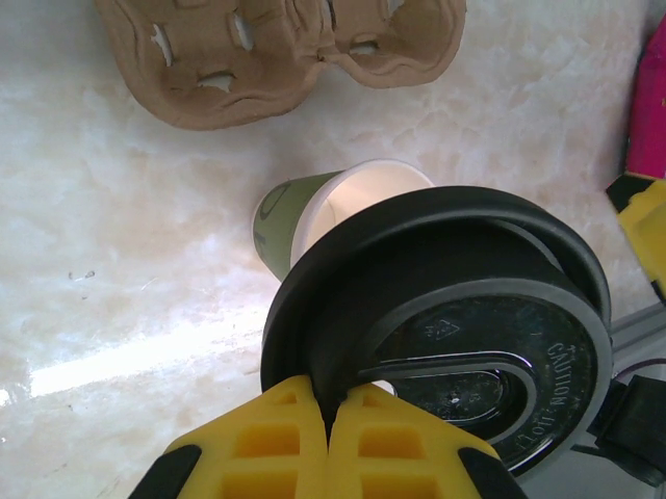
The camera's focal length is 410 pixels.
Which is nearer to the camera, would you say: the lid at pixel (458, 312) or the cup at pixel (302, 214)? lid
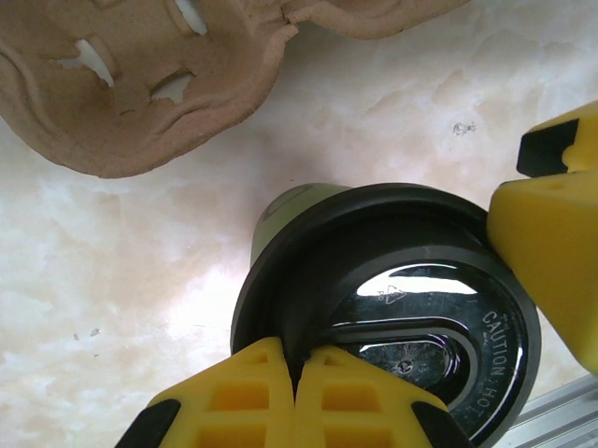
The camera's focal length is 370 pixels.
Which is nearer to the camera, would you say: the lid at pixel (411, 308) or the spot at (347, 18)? lid at pixel (411, 308)
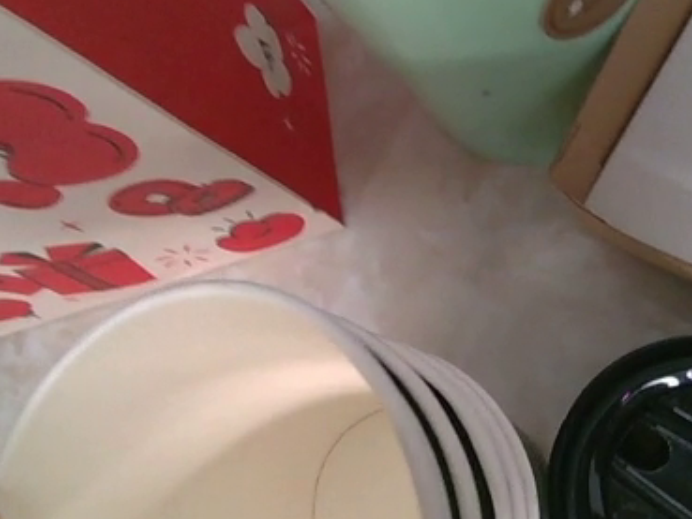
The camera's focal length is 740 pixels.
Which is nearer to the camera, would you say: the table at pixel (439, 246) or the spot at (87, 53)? spot at (87, 53)
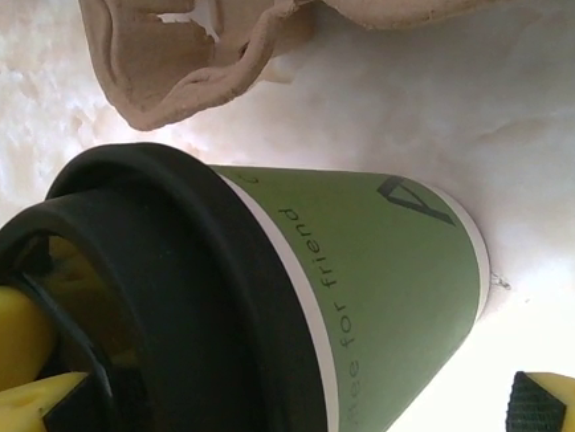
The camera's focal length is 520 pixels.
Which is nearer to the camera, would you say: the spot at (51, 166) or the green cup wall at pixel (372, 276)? green cup wall at pixel (372, 276)
